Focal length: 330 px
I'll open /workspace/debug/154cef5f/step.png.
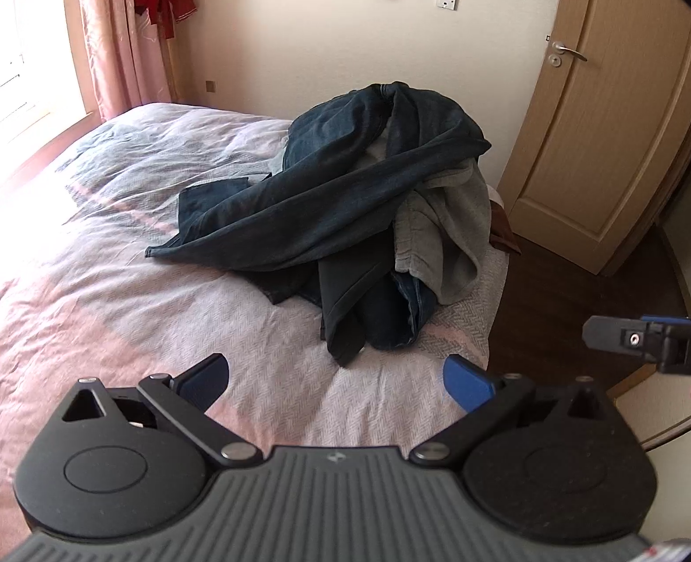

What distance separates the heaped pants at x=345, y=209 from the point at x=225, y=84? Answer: 1.716 m
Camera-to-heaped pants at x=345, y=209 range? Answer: 0.486 m
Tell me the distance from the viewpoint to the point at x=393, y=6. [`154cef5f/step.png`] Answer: 1.075 m
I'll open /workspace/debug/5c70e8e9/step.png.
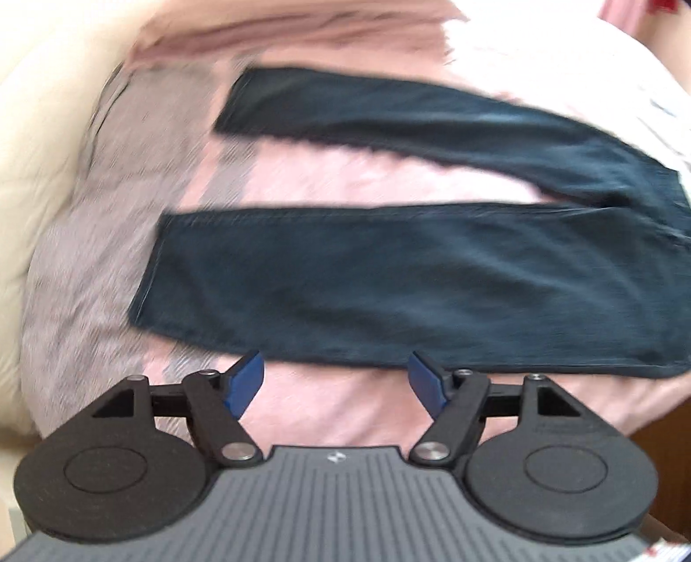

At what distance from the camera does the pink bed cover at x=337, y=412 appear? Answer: 0.304 m
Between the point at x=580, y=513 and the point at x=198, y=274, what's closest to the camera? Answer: The point at x=580, y=513
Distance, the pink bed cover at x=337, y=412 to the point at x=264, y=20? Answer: 0.738 m
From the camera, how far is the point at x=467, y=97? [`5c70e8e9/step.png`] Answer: 0.490 m
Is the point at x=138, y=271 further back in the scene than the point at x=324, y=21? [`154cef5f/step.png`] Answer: No
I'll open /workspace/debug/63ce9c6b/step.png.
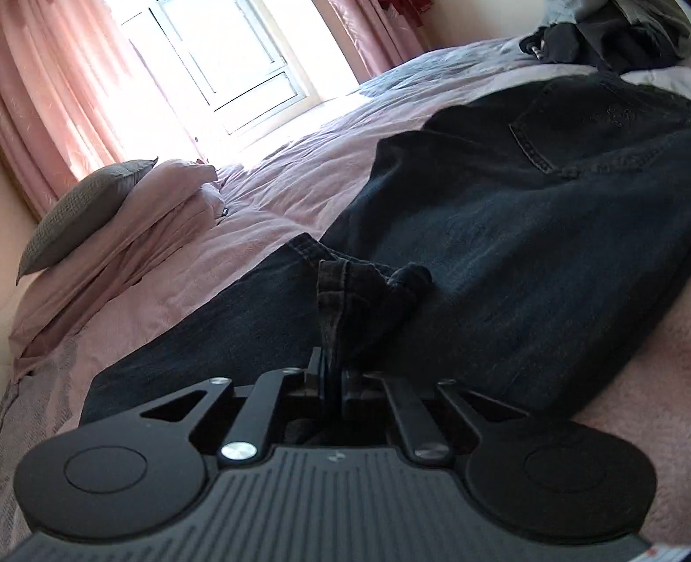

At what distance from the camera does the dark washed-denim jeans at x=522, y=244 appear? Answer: 0.165 m
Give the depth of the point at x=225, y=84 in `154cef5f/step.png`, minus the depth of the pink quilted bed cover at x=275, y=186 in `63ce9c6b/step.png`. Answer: 1.010 m
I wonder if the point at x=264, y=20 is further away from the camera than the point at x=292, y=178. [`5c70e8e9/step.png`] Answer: Yes
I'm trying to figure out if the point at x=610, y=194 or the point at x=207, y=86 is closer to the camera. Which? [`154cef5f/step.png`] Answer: The point at x=610, y=194
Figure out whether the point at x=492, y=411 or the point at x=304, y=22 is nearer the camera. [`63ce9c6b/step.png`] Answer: The point at x=492, y=411
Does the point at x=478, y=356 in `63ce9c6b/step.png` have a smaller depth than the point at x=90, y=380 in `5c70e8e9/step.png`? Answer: Yes
